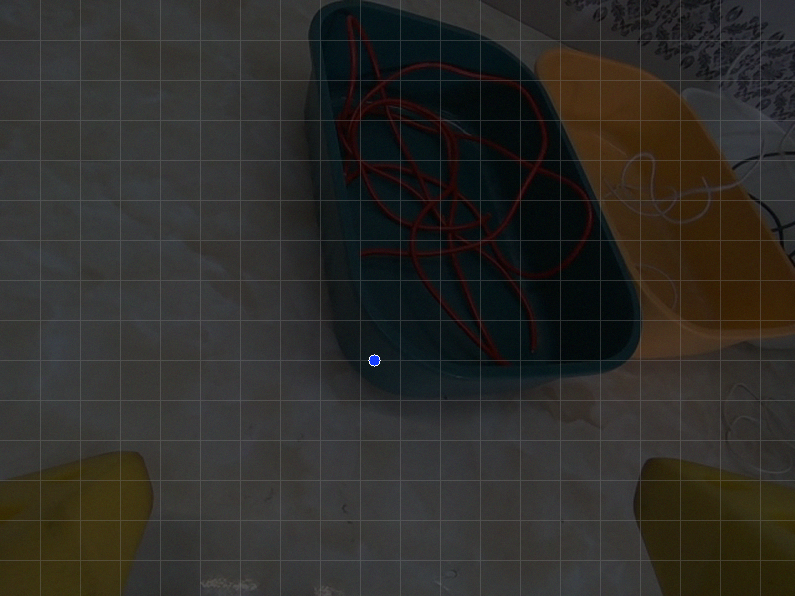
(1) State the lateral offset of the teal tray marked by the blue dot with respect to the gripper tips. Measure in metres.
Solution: Left 0.008 m
